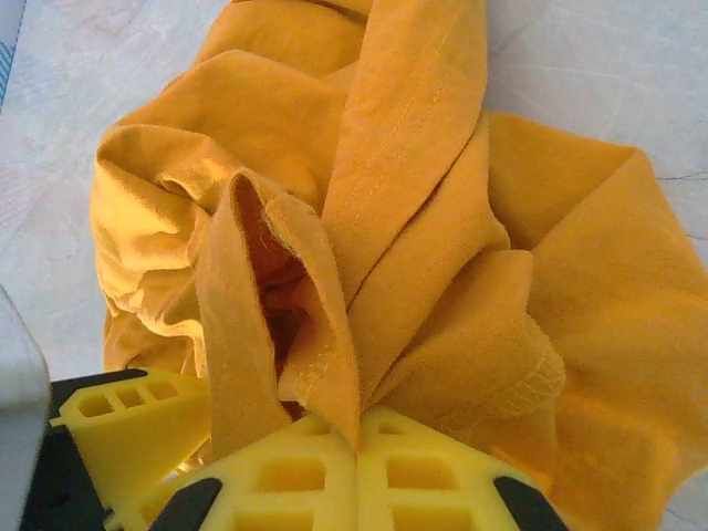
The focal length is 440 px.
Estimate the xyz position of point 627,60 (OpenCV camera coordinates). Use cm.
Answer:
(11.0, -8.2, 17.0)

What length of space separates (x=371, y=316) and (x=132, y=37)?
16.88 inches

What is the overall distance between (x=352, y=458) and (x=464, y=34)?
138 millimetres

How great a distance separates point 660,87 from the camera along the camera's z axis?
0.532 feet

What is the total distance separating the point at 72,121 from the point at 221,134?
0.365m

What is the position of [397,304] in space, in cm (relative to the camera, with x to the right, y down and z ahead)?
(1.2, 0.9, 10.7)

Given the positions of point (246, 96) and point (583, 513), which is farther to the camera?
point (246, 96)

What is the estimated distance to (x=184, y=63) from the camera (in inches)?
13.62

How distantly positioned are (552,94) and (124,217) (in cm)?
18.8

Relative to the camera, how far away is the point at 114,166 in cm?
17.0

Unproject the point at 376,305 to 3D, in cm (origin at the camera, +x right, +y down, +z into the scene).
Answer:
(0.7, 1.0, 10.7)

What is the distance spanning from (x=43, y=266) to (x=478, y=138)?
449 millimetres

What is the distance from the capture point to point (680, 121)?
157 millimetres

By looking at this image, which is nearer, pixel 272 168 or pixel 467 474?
pixel 467 474

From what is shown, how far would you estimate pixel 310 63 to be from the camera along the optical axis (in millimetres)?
208

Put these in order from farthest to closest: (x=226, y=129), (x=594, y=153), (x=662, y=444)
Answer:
(x=226, y=129) > (x=594, y=153) > (x=662, y=444)

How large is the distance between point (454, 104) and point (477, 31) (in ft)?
0.119

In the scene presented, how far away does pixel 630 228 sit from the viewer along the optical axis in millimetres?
141

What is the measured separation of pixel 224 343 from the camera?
0.103 meters

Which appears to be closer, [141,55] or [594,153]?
[594,153]

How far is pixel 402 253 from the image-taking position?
114 mm

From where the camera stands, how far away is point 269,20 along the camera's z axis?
0.211 meters

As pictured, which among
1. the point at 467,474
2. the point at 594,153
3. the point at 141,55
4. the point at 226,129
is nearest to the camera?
the point at 467,474
